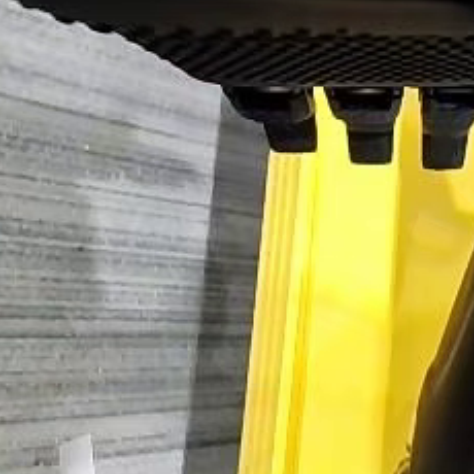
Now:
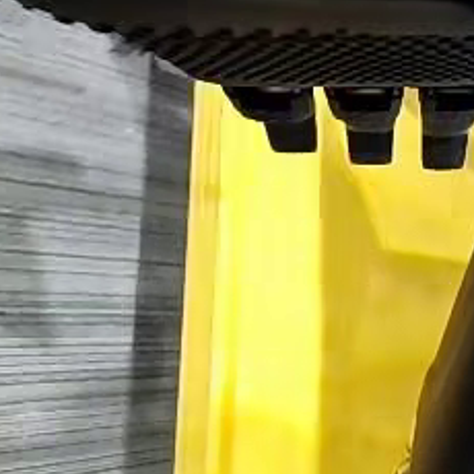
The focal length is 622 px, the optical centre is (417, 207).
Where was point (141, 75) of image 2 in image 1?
hidden
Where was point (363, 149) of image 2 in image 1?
on the gripper
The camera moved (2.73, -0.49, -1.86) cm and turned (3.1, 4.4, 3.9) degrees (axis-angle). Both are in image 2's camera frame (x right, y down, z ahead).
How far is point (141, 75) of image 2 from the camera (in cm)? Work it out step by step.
Same point in image 1: hidden, so can't triangulate
Estimated depth ≈ 64.9 cm
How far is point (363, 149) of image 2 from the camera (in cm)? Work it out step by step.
Same point in image 1: it moves with the camera, so can't triangulate
Estimated depth ≈ 18.6 cm
